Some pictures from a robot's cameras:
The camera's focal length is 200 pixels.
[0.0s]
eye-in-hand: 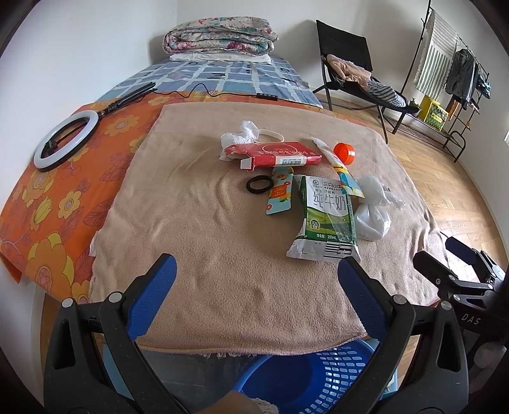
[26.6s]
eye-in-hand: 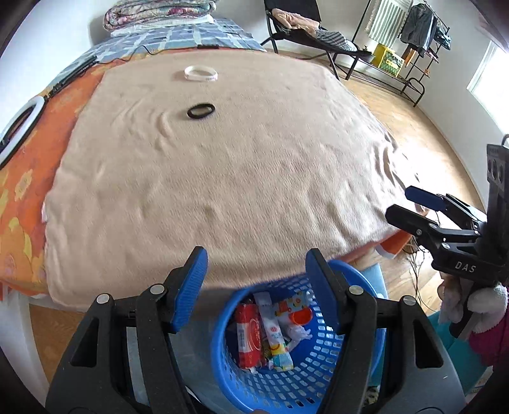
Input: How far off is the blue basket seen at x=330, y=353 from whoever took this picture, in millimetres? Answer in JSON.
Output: {"value_mm": 263}
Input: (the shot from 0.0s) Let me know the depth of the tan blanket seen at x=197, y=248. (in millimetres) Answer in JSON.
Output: {"value_mm": 219}
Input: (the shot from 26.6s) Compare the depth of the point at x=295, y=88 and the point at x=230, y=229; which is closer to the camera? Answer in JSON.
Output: {"value": "point at x=230, y=229"}
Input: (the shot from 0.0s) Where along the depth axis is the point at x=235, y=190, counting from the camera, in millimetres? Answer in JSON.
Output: {"value_mm": 283}
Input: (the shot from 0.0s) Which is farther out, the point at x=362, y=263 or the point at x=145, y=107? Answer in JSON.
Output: {"value": "point at x=145, y=107"}
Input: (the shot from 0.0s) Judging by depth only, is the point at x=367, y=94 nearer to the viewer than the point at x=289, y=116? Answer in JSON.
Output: {"value": false}
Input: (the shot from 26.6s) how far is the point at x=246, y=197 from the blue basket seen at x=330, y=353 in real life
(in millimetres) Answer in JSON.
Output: {"value_mm": 331}
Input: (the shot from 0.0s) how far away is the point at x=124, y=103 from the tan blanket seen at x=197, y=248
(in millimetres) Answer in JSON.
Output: {"value_mm": 524}
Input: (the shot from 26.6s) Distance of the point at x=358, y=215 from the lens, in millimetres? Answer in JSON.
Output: {"value_mm": 222}
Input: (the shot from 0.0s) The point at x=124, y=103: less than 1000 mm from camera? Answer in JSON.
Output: {"value": true}
